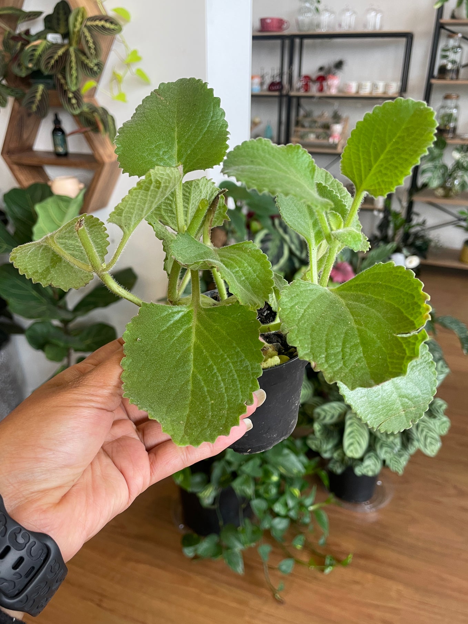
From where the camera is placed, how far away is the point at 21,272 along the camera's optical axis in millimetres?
539

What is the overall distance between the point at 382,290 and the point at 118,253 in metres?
0.26

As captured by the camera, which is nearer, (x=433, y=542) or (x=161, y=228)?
(x=161, y=228)

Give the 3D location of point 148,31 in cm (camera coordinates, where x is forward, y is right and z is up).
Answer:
(132, -23, 77)

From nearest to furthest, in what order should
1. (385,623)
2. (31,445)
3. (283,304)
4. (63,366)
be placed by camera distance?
(283,304)
(31,445)
(385,623)
(63,366)

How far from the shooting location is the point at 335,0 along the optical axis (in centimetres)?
404

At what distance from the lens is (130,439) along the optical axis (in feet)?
2.62

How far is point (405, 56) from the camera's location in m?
3.73

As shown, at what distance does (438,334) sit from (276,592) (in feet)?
6.21

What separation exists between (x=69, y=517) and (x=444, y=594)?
1.09 meters

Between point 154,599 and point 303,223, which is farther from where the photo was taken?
point 154,599

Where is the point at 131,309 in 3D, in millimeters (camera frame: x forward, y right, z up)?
(1798, -381, 9)

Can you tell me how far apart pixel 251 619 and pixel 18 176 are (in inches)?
60.5

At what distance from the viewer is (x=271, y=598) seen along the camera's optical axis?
1.30 metres

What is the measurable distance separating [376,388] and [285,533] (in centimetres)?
117

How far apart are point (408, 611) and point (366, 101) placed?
392 centimetres

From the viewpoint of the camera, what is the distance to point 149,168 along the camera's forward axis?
0.51 m

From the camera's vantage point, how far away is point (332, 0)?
4053 mm

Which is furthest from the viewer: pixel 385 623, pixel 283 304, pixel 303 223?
pixel 385 623

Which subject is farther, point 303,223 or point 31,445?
point 31,445

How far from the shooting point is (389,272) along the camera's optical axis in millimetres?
439

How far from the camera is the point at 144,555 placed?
56.4 inches

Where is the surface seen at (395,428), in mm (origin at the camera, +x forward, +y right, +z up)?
(479, 160, -116)
